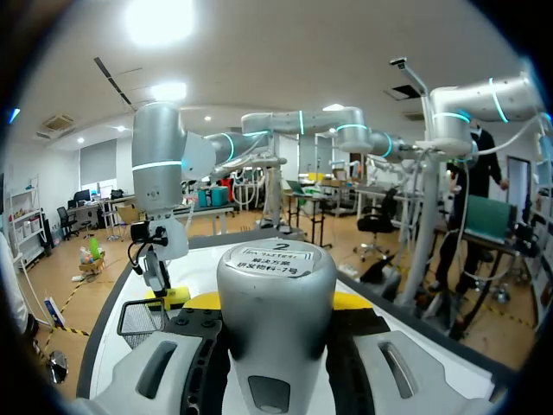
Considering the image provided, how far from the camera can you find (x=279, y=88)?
9.187 feet

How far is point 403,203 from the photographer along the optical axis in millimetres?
2718

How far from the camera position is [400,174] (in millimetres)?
2923

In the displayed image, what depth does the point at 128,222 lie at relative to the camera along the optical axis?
2576 millimetres

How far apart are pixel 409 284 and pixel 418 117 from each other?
4275mm

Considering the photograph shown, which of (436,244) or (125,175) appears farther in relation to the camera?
(125,175)

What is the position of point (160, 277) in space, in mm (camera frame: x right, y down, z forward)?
(-224, 118, 271)

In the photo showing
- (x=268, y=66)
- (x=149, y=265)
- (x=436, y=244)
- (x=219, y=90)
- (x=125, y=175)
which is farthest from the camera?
(x=125, y=175)

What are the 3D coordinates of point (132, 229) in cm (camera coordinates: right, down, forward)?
(-27.2, 2.8, 25.3)

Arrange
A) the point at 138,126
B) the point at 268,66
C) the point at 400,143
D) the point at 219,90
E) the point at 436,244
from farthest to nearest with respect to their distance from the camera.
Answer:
1. the point at 219,90
2. the point at 268,66
3. the point at 436,244
4. the point at 400,143
5. the point at 138,126

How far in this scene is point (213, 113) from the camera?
11.896 ft

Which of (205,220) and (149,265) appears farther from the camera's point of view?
(205,220)

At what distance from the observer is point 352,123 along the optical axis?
59.0 cm

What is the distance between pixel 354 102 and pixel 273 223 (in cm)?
304.6

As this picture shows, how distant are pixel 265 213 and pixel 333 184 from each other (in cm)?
235.3

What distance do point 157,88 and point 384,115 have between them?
482.9cm

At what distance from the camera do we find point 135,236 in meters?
0.253

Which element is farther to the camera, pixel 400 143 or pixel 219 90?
pixel 219 90

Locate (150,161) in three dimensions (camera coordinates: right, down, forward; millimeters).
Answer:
(-208, -84, 229)

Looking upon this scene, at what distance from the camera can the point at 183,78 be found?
196.3 cm

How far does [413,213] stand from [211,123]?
5.205 m

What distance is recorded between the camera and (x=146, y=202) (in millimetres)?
241

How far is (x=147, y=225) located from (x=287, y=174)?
5.069 metres
